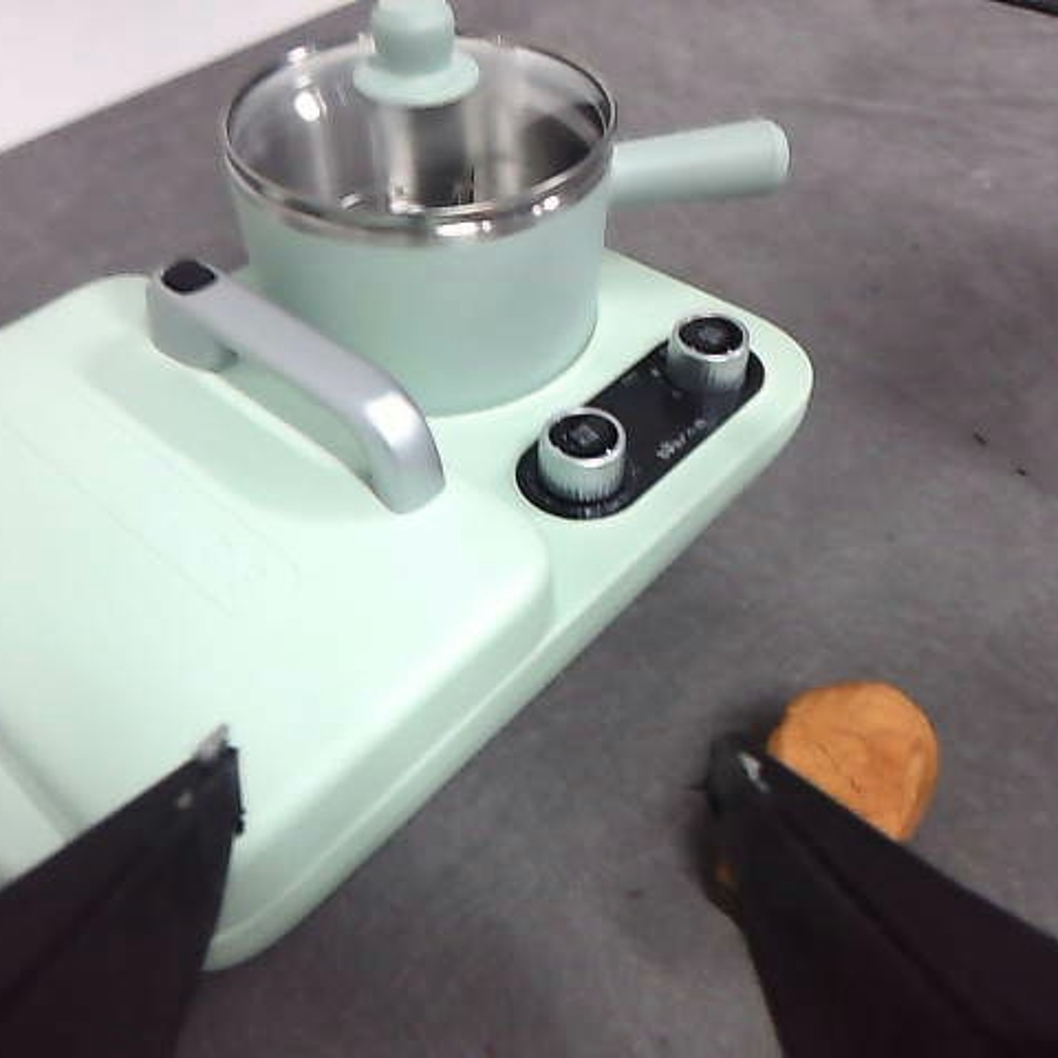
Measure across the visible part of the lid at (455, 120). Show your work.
True size ~ 15.2 cm
Edges: (225, 120), (611, 120)
Size in the image = 611 - 225 = 386 px
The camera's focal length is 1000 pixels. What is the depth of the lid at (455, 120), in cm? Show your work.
Depth = focal length * true size / size in the image = 1000 * 15.2 / 386 = 39.4 cm
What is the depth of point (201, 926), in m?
0.109
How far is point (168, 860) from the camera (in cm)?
9.8
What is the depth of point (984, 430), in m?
0.485
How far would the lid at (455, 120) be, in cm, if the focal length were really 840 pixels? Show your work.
Depth = focal length * true size / size in the image = 840 * 15.2 / 386 = 33.1 cm
